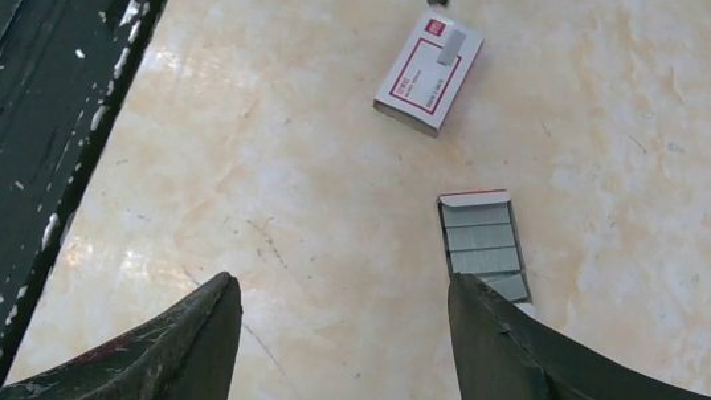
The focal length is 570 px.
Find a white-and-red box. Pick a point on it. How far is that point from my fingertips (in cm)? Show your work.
Where the fingertips would meet: at (346, 291), depth: about 14.9 cm
White-and-red box: at (433, 62), depth: about 32.7 cm
Ahead = object depth - fingertip depth = 32.7 - 14.9 = 17.8 cm
Right of the fingertips: about 4.5 cm
Down from the fingertips: about -10.5 cm
Total distance = sqrt(ahead^2 + right^2 + down^2) = sqrt(17.8^2 + 4.5^2 + (-10.5)^2) = 21.2 cm
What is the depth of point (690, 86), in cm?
35.6
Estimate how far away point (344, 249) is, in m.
0.297
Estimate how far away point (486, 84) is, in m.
0.337
